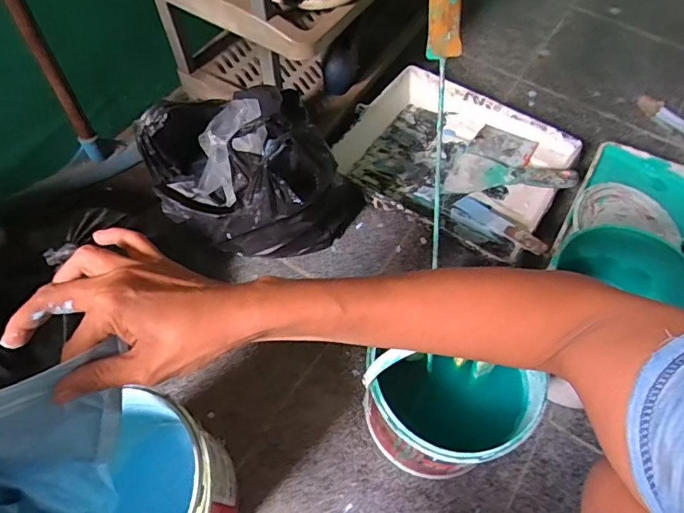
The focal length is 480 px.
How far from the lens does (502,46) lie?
106.5cm

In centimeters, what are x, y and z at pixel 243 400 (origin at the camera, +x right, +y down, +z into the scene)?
(-13.1, 19.2, 65.0)

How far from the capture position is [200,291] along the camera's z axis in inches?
12.09

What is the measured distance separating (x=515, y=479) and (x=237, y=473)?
1.145ft

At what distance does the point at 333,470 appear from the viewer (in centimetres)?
60.3

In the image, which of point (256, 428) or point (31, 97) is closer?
point (256, 428)

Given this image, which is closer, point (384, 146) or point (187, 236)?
point (187, 236)

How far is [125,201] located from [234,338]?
0.62 m

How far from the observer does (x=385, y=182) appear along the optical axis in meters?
0.81

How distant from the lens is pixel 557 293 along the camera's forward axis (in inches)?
11.41

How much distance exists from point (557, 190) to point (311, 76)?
456 mm

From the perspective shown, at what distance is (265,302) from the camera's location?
0.30 metres

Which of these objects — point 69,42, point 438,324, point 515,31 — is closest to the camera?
point 438,324

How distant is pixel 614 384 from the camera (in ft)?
0.79

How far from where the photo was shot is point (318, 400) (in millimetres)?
653

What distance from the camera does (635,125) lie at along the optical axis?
88.5 cm

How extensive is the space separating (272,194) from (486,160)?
0.39m

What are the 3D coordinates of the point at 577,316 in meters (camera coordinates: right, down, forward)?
(0.144, 0.036, 0.286)

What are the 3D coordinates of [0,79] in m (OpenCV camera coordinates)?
(-0.468, -0.243, 0.688)

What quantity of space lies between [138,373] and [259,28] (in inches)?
18.94

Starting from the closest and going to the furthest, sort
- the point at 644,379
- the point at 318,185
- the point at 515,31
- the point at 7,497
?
the point at 644,379
the point at 7,497
the point at 318,185
the point at 515,31

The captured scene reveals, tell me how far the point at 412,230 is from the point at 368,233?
0.07m

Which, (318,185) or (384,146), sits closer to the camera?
(318,185)
